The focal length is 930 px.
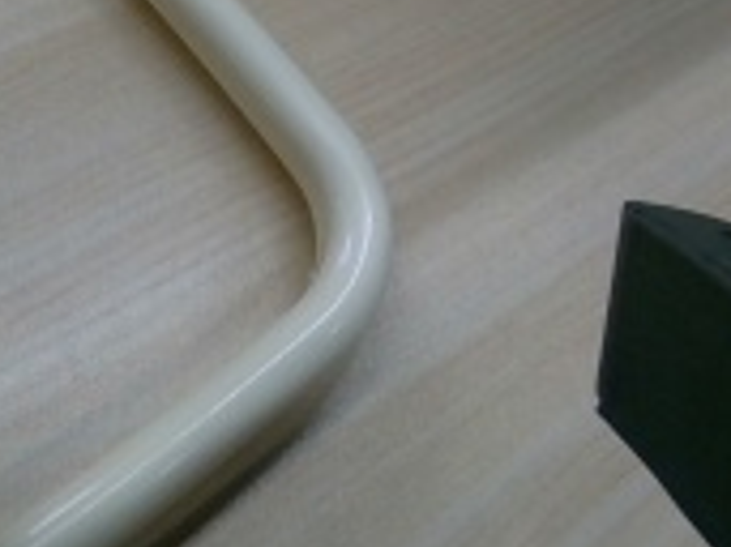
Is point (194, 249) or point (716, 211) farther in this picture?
point (716, 211)

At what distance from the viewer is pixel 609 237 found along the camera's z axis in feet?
0.55

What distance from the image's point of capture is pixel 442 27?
0.18 metres

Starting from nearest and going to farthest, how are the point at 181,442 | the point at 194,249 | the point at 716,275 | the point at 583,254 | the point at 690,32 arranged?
the point at 716,275 → the point at 181,442 → the point at 194,249 → the point at 583,254 → the point at 690,32

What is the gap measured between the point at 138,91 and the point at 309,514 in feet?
0.24

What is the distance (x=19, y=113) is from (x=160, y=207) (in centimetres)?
2.8

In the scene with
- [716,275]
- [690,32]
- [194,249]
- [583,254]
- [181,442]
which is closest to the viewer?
[716,275]

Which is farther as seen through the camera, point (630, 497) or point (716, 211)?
point (716, 211)

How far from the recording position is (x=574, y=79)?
0.18 m

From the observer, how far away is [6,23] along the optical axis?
14.7cm

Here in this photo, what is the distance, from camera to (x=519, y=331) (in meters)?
0.15

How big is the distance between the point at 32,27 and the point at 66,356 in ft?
0.20

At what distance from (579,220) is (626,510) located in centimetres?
4.9

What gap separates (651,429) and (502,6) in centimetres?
11.3

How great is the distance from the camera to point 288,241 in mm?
147

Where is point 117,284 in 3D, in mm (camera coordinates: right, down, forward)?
(-37, 2, 134)

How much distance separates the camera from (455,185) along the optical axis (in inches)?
6.42

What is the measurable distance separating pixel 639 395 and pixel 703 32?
0.419 ft

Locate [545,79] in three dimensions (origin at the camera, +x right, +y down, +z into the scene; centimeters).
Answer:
(3.3, -3.7, 18.1)

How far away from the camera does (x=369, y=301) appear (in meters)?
0.14

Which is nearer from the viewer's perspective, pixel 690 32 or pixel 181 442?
pixel 181 442

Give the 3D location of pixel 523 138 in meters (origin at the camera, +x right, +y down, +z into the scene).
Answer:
(0.027, -0.024, 0.173)

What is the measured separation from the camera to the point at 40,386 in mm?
123
